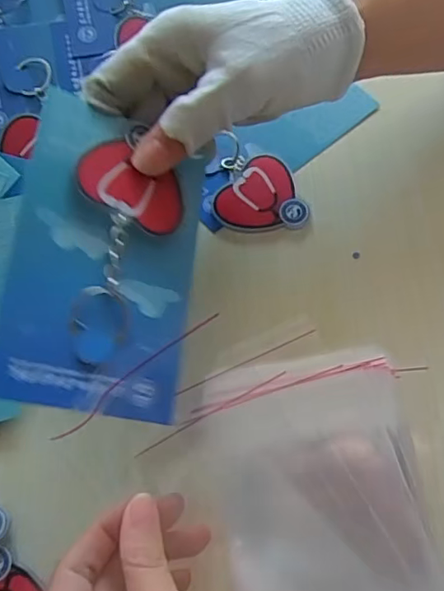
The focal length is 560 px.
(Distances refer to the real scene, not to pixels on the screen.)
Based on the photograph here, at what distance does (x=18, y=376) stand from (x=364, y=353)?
171mm

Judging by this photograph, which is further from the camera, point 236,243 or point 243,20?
point 236,243

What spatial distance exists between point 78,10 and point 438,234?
0.894 ft

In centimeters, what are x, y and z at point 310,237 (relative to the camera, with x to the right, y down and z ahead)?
(5.0, -3.3, 32.0)

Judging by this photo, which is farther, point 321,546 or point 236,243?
point 236,243

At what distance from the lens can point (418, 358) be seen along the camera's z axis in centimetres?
28.9

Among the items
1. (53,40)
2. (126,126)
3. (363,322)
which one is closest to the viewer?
(126,126)

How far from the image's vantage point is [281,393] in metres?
0.28

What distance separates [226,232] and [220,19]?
115mm

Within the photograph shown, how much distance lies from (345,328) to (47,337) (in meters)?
0.15

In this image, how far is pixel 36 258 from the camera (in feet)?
0.73

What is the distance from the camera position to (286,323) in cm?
29.9

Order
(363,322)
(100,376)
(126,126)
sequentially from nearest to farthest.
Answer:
(100,376) < (126,126) < (363,322)

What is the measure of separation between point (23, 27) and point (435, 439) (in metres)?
0.35

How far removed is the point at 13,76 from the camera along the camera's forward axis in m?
0.35

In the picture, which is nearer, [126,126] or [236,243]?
[126,126]

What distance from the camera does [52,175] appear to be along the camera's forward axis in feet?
0.76

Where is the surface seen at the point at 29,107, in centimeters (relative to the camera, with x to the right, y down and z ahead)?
(-12.1, -11.8, 35.0)

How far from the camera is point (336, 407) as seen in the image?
0.928ft

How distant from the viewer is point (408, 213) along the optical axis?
320 mm

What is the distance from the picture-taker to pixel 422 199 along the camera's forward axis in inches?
12.69

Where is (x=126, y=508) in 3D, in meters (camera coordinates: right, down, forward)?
(-0.039, 0.087, 0.225)

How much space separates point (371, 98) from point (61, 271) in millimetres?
228
